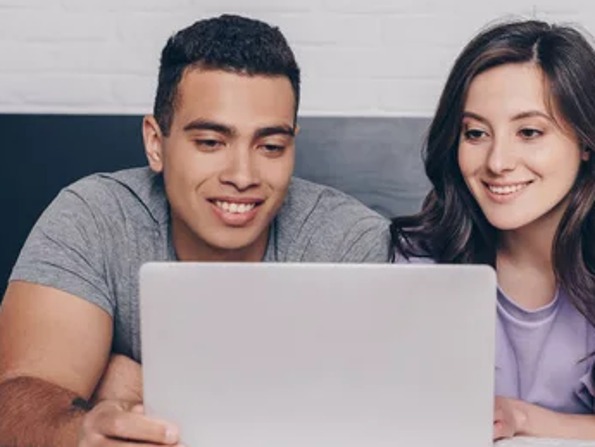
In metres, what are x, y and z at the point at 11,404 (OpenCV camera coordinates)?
(-0.34, 0.22, 1.35)

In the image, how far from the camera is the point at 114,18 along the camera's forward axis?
257 cm

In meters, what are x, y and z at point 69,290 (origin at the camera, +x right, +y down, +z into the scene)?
(-0.31, 0.09, 1.52)

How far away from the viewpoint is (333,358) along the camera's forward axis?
3.25 ft

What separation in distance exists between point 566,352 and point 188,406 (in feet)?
2.41

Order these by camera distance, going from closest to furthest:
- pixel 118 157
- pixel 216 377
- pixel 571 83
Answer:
pixel 216 377 → pixel 571 83 → pixel 118 157

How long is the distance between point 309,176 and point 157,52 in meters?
0.46

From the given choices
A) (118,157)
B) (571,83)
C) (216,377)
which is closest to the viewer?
(216,377)

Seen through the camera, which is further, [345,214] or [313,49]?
[313,49]

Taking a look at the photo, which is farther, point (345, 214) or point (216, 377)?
point (345, 214)

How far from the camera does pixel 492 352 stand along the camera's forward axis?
997 millimetres

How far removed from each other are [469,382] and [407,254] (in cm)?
69

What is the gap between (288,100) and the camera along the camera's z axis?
5.36 feet

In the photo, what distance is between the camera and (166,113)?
1674 millimetres

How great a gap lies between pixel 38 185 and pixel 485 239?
1.21 metres

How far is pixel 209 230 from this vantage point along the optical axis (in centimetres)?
161

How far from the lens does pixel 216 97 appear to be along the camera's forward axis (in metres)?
1.59

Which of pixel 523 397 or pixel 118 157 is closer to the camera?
pixel 523 397

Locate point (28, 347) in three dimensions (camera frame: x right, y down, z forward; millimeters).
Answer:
(-343, 158, 1448)

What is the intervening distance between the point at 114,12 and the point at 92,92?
0.19 metres

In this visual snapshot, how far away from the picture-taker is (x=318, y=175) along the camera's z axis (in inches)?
98.1

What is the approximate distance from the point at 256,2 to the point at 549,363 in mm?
1293

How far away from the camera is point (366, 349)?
3.24ft
